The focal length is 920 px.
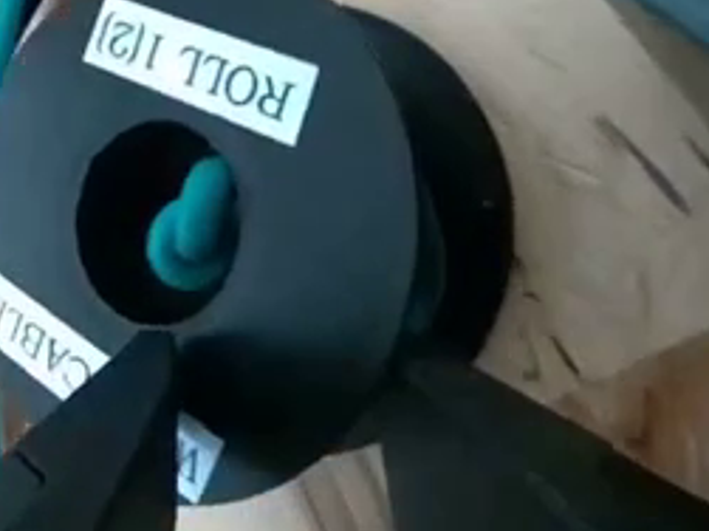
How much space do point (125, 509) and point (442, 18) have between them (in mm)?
85

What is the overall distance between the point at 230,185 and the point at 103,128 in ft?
0.061

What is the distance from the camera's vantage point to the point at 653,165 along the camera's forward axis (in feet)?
0.382

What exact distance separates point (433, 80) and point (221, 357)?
1.92 inches

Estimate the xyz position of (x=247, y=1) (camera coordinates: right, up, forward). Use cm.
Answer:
(-1.2, 2.9, 9.9)

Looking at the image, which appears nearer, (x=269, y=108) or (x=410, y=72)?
(x=269, y=108)

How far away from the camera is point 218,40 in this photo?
0.100 meters

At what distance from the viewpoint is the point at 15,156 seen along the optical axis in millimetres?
115

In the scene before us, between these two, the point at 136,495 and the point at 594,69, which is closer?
the point at 136,495

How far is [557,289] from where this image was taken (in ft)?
0.398

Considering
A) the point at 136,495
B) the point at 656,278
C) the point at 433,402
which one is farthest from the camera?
the point at 656,278

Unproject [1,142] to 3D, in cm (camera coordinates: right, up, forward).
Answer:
(-4.7, 1.6, 11.6)

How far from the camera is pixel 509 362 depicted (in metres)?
0.124

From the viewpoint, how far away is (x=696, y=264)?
11.5 centimetres

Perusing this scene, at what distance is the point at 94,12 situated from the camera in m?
0.108

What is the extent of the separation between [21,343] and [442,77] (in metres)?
0.066

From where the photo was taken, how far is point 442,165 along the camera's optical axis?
4.71 inches

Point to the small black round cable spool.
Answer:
(221, 213)
